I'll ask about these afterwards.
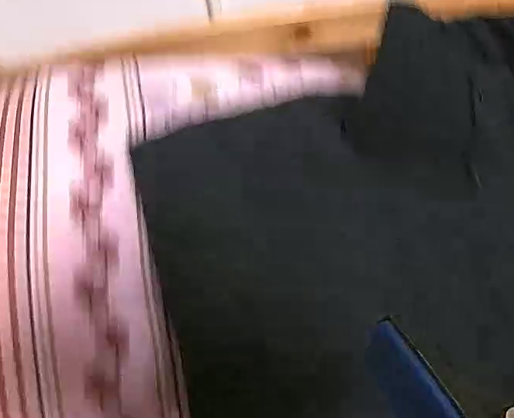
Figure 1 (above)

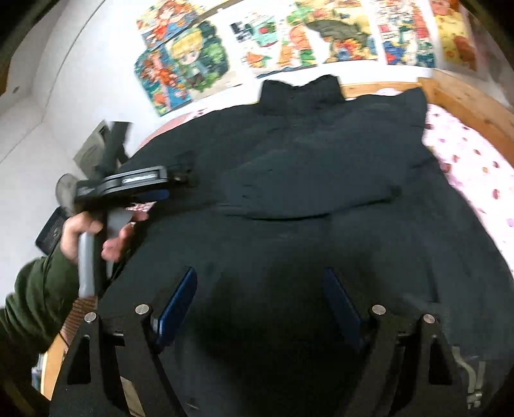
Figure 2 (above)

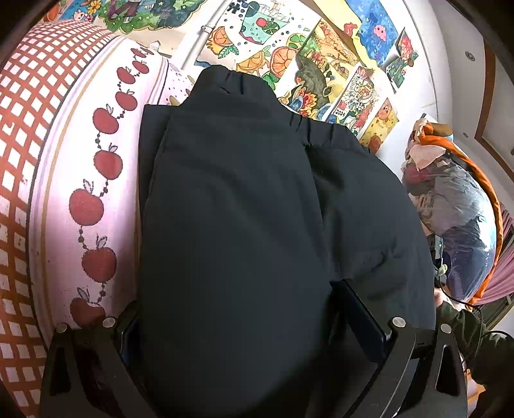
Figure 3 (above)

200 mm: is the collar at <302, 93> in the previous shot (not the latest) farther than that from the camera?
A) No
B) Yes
B)
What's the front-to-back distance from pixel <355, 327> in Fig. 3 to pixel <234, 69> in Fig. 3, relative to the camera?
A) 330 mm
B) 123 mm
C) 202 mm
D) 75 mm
A)
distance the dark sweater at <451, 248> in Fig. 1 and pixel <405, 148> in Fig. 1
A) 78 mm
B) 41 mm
A)
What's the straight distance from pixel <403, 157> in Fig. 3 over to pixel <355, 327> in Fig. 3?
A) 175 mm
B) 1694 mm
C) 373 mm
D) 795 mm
B)
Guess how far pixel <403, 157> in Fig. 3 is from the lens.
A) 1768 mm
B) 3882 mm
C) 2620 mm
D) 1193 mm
D)
